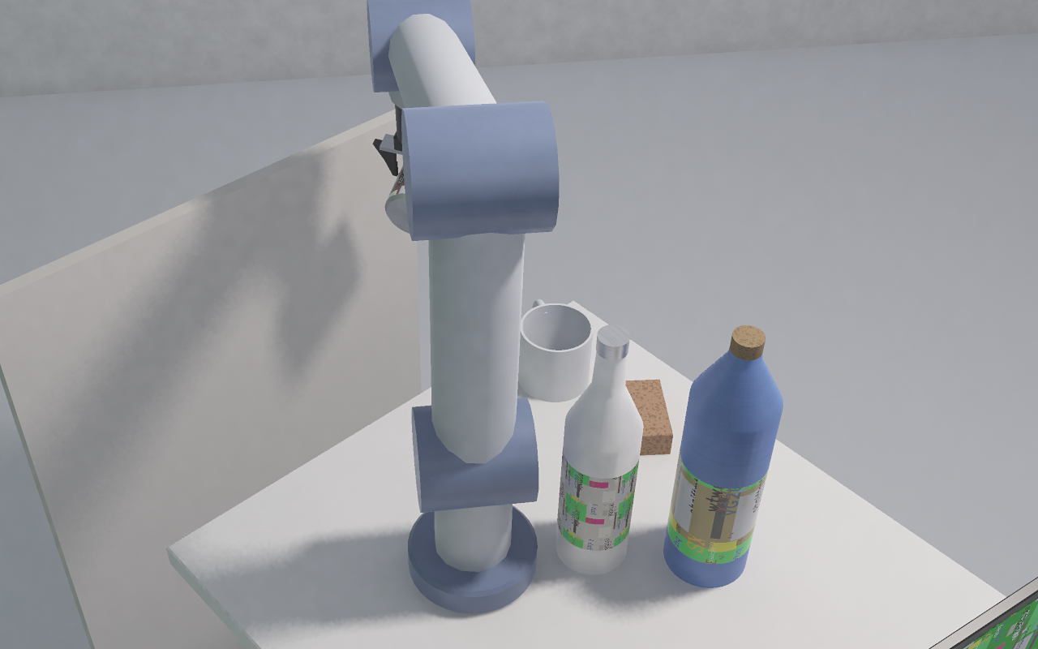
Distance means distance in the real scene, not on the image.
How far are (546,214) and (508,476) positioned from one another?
30.8 cm

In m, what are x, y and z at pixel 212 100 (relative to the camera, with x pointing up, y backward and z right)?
(0.627, -3.513, -0.858)

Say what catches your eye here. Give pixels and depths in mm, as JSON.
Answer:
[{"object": "bottle", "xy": [599, 463], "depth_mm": 1198}]

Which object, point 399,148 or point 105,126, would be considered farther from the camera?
point 105,126

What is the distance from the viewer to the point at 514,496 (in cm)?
118.1

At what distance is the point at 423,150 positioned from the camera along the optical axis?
0.925 m

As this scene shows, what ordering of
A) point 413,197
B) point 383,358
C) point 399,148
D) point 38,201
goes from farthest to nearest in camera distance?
1. point 38,201
2. point 383,358
3. point 399,148
4. point 413,197

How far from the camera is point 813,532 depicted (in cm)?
136.2

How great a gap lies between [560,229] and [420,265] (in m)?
0.371

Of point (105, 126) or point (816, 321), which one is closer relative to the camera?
point (816, 321)

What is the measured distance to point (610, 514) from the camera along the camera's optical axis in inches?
49.16

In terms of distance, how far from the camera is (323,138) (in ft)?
11.109

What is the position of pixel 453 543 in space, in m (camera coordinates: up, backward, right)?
(-0.217, -1.244, -0.065)

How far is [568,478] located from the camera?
1.238 metres

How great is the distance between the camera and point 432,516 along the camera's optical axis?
4.323 ft

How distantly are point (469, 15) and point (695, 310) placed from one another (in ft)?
5.362

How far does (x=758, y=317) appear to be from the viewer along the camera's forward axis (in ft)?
9.461

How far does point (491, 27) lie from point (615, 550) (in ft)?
8.422
